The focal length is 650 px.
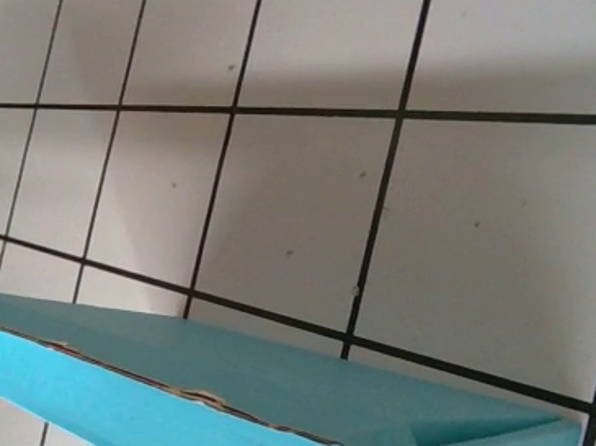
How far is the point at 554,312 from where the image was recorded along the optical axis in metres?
0.24

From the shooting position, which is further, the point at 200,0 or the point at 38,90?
the point at 38,90

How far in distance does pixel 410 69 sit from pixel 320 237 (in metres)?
0.08

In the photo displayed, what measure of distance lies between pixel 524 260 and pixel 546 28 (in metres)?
0.09

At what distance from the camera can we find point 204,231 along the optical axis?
1.129 ft

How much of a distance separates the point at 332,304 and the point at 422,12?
13.4 cm

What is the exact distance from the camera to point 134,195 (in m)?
0.38

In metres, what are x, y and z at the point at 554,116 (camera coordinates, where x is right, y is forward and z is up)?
(0.095, 0.252, 0.039)

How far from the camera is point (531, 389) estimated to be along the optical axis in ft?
0.77

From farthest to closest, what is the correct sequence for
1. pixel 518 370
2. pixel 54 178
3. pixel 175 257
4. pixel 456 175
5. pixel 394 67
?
pixel 54 178 > pixel 175 257 > pixel 394 67 > pixel 456 175 > pixel 518 370

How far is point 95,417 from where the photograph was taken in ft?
0.56

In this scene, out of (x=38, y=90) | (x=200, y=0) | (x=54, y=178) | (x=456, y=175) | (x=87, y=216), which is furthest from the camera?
(x=38, y=90)

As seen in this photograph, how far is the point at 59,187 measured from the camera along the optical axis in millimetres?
431

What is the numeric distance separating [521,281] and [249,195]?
0.466ft

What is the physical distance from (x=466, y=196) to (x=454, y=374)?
0.07 metres

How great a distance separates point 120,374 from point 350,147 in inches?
6.85

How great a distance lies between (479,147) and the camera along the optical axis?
266 millimetres

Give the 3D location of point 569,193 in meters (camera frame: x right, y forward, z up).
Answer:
(0.097, 0.243, 0.010)

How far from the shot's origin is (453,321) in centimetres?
25.7

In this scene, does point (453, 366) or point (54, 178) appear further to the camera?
point (54, 178)

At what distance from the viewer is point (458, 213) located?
0.27m

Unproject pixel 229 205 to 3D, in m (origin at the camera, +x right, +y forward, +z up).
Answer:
(-0.036, 0.338, 0.009)

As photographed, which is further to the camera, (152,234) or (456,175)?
(152,234)
